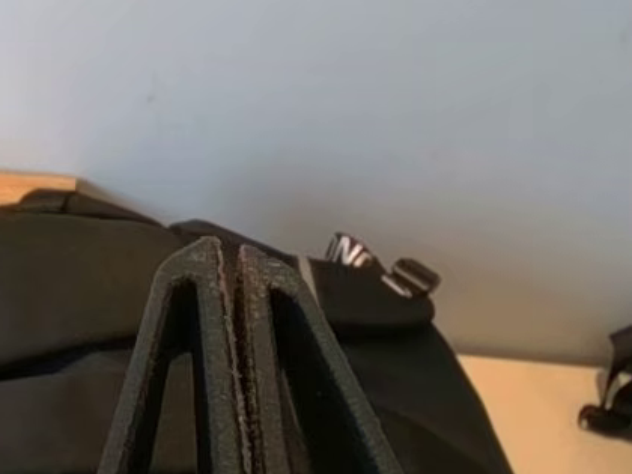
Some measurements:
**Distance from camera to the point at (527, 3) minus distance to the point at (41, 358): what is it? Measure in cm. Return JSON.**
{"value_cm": 21.3}

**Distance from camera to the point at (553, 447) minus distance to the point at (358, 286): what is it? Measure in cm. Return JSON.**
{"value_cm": 17.2}

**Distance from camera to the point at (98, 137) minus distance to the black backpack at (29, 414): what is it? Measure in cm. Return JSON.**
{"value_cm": 31.8}

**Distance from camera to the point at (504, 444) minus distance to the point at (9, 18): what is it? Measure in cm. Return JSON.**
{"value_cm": 15.5}

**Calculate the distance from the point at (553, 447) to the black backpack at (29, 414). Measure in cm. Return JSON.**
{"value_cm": 53.0}

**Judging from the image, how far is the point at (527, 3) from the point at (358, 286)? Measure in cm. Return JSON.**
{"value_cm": 21.7}

